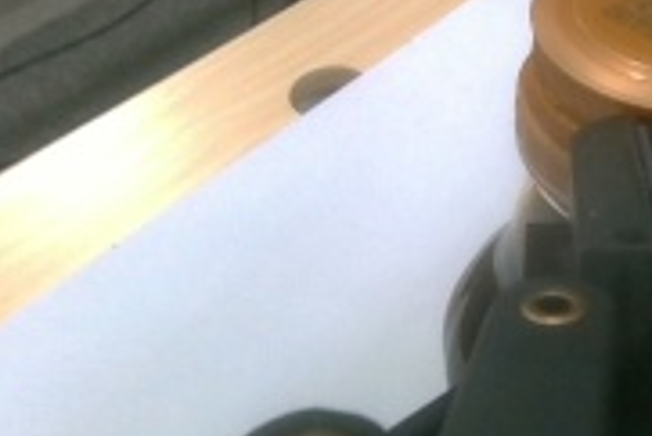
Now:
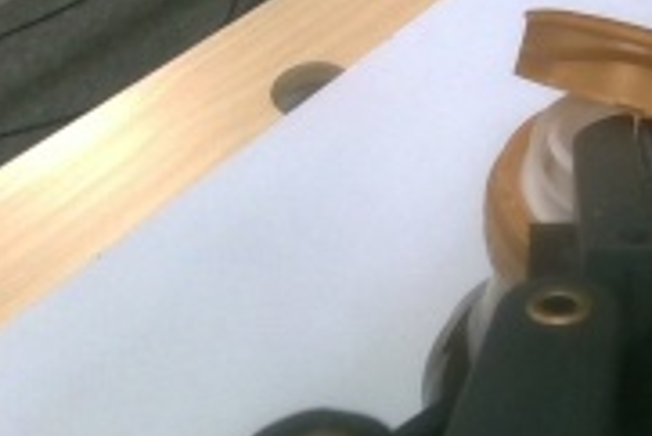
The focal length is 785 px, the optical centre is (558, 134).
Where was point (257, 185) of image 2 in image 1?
[271, 182]
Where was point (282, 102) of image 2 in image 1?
[300, 103]
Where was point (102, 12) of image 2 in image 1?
[122, 42]
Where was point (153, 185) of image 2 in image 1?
[166, 184]
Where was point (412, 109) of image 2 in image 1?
[429, 111]
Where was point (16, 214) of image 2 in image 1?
[28, 210]
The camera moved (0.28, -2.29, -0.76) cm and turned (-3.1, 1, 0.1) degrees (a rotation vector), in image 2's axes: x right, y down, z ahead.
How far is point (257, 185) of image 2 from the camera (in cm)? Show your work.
Same point in image 1: (271, 182)
Lens distortion: small
Corrected for the turn = (271, 182) rotated by (3.1, -1, -0.1) degrees = (256, 140)
Disparity in y = 140 - 185 = -45 px
Pixels from centre = 140 - 134 = 6 px
Depth = (focal length * move down - pixels from centre * move ahead) / disparity = (785 * (-2.29) - 6 * (-0.76)) / (-45) = (-1797.65 - (-4.56)) / (-45) = -1793.09 / (-45) = 39.8 cm
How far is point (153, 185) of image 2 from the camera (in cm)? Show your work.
Same point in image 1: (166, 184)
Lens distortion: small
Corrected for the turn = (166, 184) rotated by (3.1, -1, -0.1) degrees = (150, 142)
Disparity in y = 142 - 185 = -43 px
Pixels from centre = 142 - 134 = 8 px
Depth = (focal length * move down - pixels from centre * move ahead) / disparity = (785 * (-2.29) - 8 * (-0.76)) / (-43) = (-1797.65 - (-6.08)) / (-43) = -1791.57 / (-43) = 41.7 cm
